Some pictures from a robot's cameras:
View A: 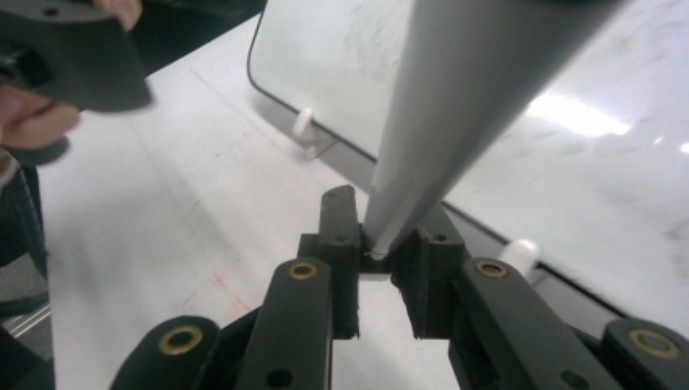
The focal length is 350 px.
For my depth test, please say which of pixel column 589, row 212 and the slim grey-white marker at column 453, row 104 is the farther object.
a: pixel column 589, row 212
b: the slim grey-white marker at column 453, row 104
a: pixel column 589, row 212
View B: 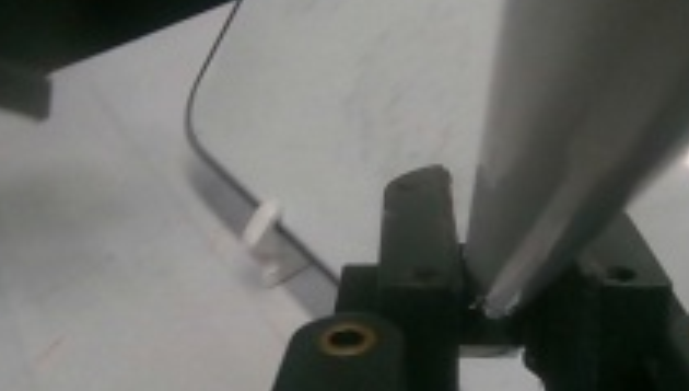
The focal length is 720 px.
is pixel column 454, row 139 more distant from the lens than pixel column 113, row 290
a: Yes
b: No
b: No
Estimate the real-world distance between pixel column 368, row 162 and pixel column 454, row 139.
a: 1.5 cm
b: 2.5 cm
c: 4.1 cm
c: 4.1 cm
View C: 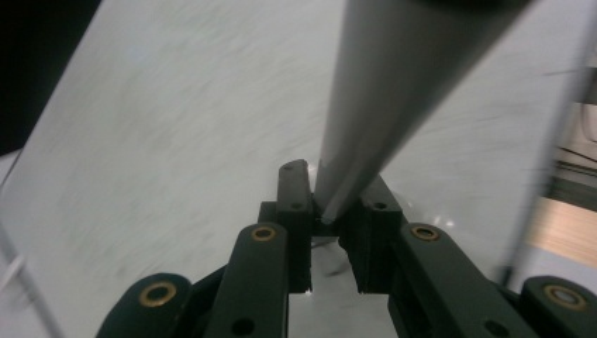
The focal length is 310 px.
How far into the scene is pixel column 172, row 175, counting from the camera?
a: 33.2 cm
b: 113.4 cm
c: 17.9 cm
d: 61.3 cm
c: 17.9 cm
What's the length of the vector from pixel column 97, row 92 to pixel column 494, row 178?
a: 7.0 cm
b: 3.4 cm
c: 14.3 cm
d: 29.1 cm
d: 29.1 cm
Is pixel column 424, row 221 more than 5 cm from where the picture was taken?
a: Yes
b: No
a: Yes
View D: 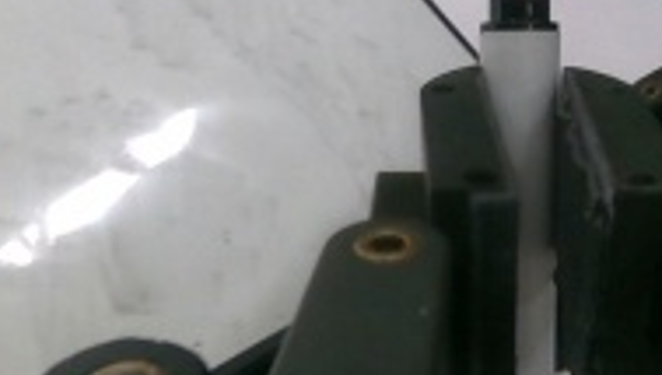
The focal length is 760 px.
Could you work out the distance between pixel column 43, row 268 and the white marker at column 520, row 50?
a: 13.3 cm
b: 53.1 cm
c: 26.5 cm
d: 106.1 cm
a: 13.3 cm
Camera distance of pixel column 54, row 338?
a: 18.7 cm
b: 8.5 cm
a: 18.7 cm
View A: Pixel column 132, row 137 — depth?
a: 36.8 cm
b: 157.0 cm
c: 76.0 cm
a: 36.8 cm
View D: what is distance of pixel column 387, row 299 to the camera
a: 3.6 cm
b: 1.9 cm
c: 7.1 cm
c: 7.1 cm
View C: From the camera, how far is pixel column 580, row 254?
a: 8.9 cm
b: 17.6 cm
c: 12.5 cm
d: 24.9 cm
d: 24.9 cm
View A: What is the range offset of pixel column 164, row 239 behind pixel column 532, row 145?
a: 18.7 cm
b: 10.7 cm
b: 10.7 cm
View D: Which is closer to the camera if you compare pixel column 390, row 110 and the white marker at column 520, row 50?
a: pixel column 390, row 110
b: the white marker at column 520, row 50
b: the white marker at column 520, row 50
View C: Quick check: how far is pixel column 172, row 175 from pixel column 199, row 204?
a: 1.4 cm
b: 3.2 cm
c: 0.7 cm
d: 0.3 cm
b: 3.2 cm
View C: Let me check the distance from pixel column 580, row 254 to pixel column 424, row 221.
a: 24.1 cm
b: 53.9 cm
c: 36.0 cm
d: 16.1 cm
a: 24.1 cm
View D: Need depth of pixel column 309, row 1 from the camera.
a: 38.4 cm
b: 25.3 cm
b: 25.3 cm
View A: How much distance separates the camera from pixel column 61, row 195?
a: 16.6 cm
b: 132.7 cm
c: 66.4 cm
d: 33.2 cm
d: 33.2 cm
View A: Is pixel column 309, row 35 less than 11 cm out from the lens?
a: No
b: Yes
a: No
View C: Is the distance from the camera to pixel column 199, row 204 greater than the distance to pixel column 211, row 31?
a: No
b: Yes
a: No
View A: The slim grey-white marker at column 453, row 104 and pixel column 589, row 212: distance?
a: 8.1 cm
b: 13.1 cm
b: 13.1 cm
